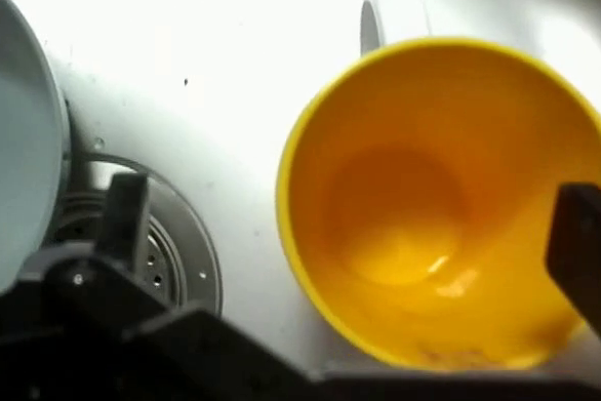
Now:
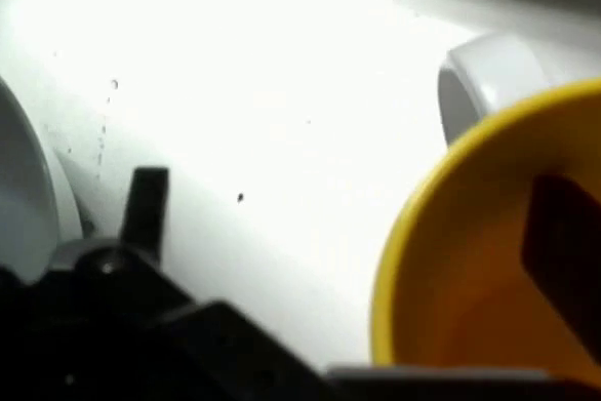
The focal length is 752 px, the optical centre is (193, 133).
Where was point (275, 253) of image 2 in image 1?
[212, 127]
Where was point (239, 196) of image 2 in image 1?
[184, 80]
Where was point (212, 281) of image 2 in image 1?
[164, 147]
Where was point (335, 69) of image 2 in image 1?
out of view
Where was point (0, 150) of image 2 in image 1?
out of view
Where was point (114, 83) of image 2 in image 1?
out of view
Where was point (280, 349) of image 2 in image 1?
on the gripper
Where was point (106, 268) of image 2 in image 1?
on the gripper
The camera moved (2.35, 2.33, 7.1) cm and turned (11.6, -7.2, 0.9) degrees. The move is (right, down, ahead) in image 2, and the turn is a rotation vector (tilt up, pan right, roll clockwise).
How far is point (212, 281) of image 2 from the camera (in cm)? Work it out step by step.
In image 1: (164, 147)
Lens distortion: small
Corrected for the turn = (164, 147) rotated by (-11.6, 7.2, -0.9) degrees = (261, 302)
Parallax in x = 261 - 212 = 49 px
Pixels from centre = 261 - 193 = 68 px
Depth = (focal length × move right - pixels from centre × move ahead) / parallax = (752 × 2.35 - 68 × 7.1) / 49 = (1767.2 - 482.8) / 49 = 1284.4 / 49 = 26.2 cm
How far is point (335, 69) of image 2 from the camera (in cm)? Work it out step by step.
In image 1: out of view, so can't triangulate
Depth ≈ 27.1 cm
